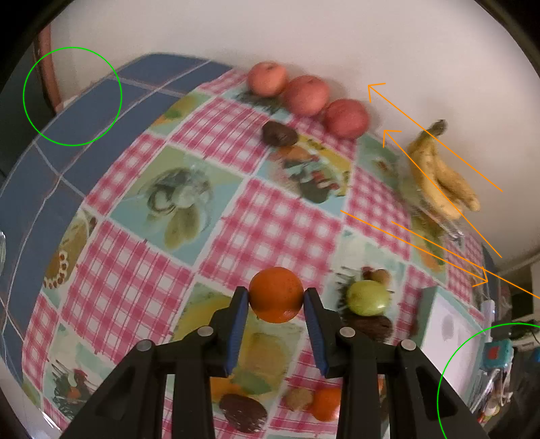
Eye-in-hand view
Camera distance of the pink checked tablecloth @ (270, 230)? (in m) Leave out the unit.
0.218
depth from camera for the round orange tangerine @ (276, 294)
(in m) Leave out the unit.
0.117
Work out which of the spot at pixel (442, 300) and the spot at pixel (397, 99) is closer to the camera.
spot at pixel (442, 300)
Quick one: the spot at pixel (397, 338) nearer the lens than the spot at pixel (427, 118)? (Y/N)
Y
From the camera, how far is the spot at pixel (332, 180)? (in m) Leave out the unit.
0.264
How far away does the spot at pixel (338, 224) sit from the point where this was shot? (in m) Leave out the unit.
0.242
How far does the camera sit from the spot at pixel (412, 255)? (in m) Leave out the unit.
0.261
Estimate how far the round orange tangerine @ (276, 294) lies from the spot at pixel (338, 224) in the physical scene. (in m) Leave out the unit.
0.154
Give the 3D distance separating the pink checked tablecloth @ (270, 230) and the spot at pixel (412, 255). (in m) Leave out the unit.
0.219
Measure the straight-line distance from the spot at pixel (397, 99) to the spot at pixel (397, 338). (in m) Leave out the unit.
0.406
